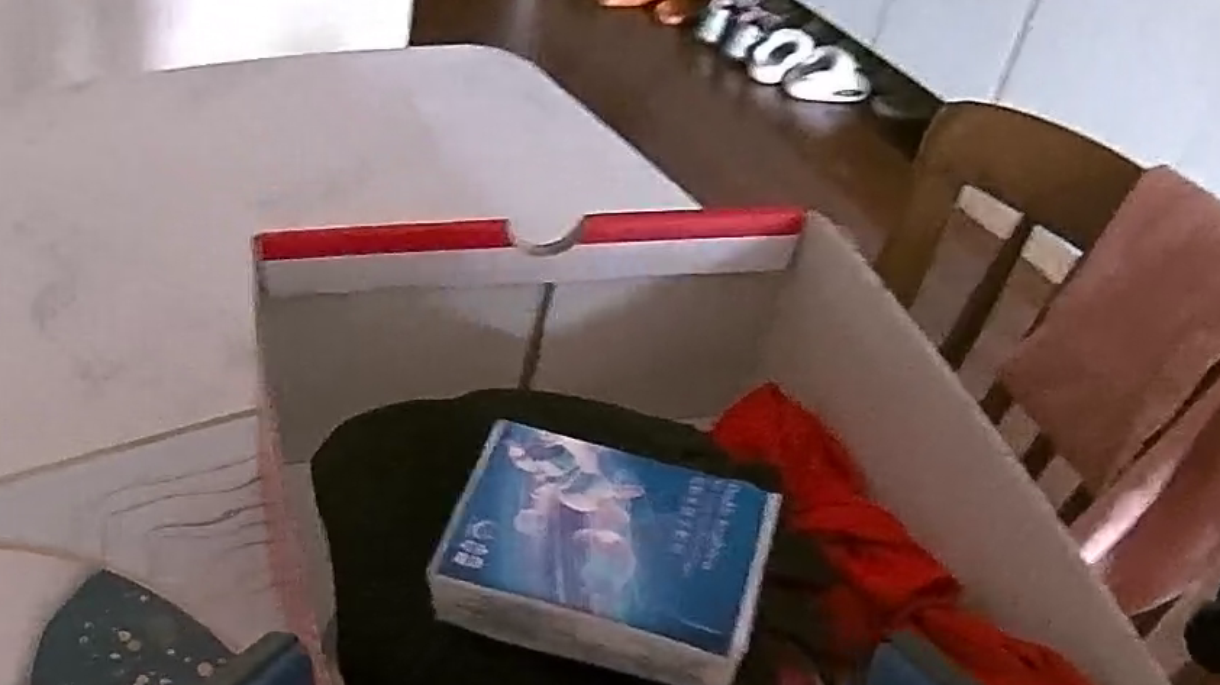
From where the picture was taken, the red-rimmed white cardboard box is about 13.1 in away.
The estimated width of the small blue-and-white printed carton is 3.0 in.
